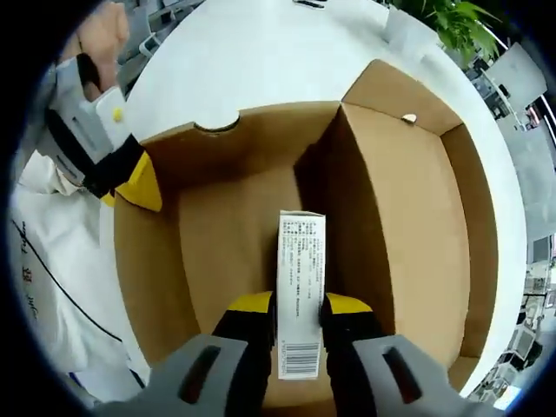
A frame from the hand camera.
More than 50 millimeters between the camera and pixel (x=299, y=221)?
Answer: yes
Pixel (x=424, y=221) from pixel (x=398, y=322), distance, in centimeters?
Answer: 6.5 centimeters
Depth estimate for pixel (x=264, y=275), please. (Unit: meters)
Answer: 0.156 meters
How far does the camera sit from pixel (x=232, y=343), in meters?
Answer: 0.053 meters
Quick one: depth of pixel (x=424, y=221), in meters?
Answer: 0.096 meters
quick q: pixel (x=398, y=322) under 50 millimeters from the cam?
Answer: no
